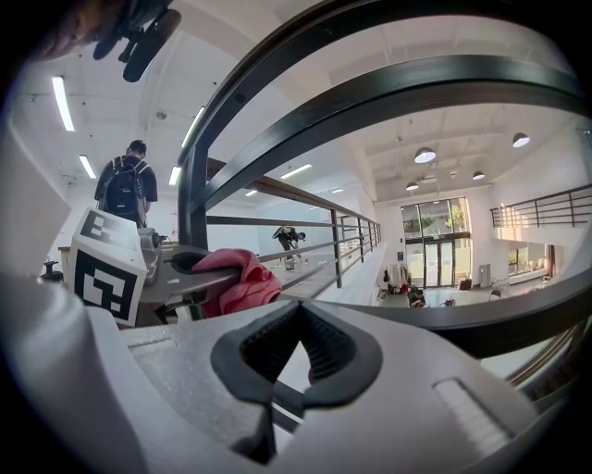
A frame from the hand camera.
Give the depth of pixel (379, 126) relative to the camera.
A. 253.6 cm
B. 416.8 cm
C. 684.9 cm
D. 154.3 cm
A
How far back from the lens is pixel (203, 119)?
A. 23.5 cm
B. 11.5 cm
A
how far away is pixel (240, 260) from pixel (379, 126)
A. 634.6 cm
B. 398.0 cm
B
